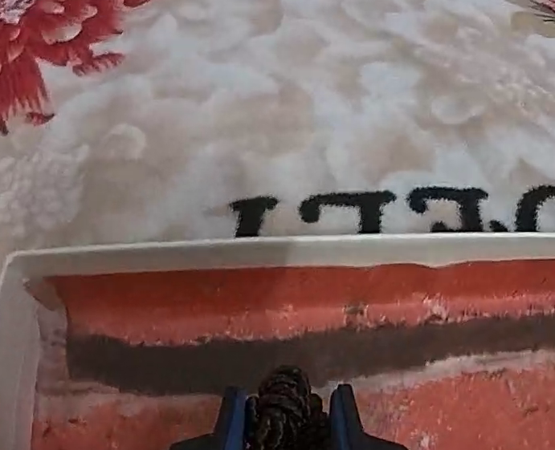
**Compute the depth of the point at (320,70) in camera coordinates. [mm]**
about 250 millimetres

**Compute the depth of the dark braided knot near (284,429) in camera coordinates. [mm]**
about 113 millimetres

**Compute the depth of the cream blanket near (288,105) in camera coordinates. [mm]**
about 230 millimetres

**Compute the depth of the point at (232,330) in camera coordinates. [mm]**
about 153 millimetres

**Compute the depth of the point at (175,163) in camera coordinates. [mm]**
about 204 millimetres

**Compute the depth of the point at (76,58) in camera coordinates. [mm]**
about 266 millimetres

